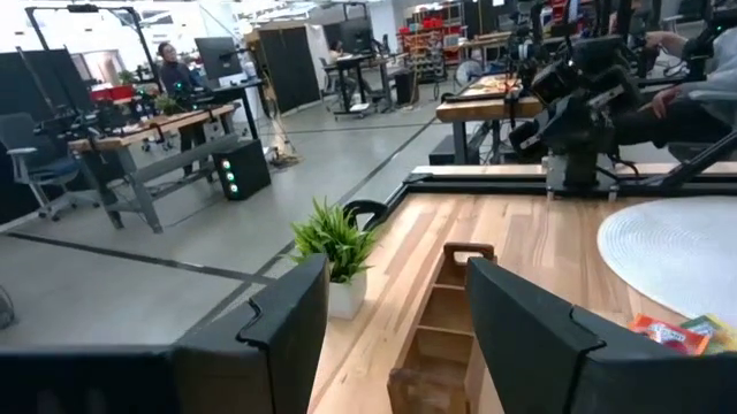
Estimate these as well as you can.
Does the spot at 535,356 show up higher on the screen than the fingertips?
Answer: No.
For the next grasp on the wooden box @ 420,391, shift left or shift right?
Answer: For the wooden box @ 420,391, it's right.
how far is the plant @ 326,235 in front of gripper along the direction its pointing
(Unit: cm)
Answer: Approx. 33.6 cm.
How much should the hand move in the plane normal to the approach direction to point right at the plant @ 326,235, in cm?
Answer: Move the gripper 6.8 cm left and 13.5 cm down.
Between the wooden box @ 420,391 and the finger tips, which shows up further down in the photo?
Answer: In the photo, the wooden box @ 420,391 appears further down.
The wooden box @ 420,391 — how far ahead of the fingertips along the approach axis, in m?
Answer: 0.169 m forward.
